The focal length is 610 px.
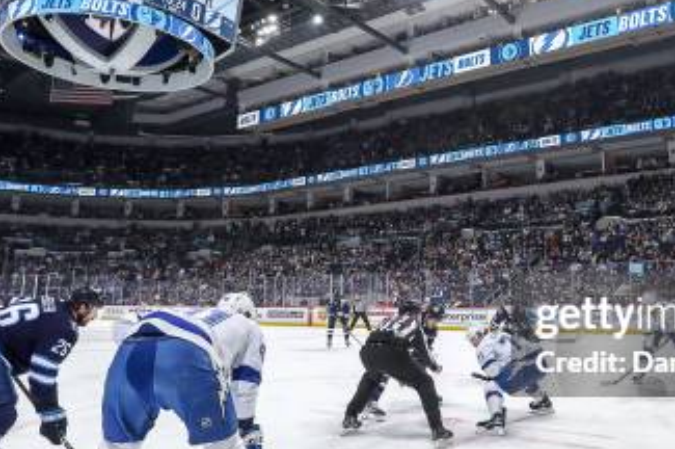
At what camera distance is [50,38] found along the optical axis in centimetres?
1202

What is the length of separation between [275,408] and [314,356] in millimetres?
6237

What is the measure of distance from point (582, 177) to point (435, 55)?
8.80 m

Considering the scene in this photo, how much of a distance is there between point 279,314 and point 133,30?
1404 cm

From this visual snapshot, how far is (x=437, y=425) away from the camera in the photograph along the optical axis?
219 inches

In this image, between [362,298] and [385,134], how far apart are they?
1623 centimetres

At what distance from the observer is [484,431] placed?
20.1 feet

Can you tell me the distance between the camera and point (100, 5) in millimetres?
10399

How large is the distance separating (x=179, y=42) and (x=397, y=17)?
14140 mm

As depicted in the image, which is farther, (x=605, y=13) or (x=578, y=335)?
(x=605, y=13)

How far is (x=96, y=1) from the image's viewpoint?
10434 mm

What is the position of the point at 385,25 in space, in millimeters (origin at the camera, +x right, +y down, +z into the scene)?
(2073, -8362, 25126)

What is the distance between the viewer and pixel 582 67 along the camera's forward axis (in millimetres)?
28208

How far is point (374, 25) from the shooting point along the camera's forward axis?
2525 cm

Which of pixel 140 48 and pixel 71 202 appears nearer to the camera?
pixel 140 48

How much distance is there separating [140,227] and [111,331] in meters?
19.6

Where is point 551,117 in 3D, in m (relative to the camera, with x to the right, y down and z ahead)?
(10.01, -4.99, 27.27)

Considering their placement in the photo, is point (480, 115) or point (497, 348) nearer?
point (497, 348)

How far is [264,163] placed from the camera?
3871cm

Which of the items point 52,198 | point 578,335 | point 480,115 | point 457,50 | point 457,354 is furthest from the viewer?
point 52,198

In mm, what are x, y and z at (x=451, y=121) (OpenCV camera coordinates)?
(6187, -5519, 31858)

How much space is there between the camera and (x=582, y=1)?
21.0 m

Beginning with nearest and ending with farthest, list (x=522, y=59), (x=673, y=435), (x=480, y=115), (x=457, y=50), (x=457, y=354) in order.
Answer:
(x=673, y=435) < (x=457, y=354) < (x=522, y=59) < (x=457, y=50) < (x=480, y=115)
